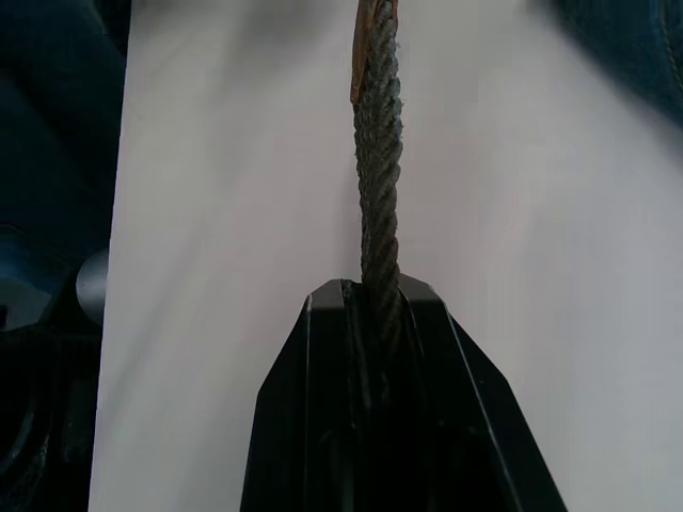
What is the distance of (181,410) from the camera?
16.1 cm

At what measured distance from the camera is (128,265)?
0.662 feet

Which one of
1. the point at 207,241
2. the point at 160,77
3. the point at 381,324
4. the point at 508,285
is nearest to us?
the point at 381,324

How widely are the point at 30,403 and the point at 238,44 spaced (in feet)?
0.842

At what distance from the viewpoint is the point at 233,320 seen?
17.5cm

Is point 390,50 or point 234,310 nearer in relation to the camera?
point 390,50

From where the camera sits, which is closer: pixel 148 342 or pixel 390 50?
pixel 390 50

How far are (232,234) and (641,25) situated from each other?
21.1 cm

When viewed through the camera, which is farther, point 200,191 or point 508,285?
point 200,191

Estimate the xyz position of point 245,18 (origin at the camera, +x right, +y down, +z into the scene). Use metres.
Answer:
(-0.065, -0.156, 0.284)

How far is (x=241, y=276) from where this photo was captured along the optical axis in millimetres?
184

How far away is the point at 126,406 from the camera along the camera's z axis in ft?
0.543

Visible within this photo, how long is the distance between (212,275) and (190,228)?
0.032 m

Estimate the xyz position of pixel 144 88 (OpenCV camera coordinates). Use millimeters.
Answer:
(-128, -104, 271)

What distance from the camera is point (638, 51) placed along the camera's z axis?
189 mm

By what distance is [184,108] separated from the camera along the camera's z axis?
0.830 feet

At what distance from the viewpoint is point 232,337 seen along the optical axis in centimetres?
17.1

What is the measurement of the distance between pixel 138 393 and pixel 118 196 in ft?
0.366

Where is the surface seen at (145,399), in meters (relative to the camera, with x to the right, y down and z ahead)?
(-0.078, 0.061, 0.166)

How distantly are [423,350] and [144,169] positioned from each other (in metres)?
0.218

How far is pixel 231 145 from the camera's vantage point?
22.6cm

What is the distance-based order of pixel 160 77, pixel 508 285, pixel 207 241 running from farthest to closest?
pixel 160 77
pixel 207 241
pixel 508 285

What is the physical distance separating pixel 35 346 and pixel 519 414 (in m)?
0.305
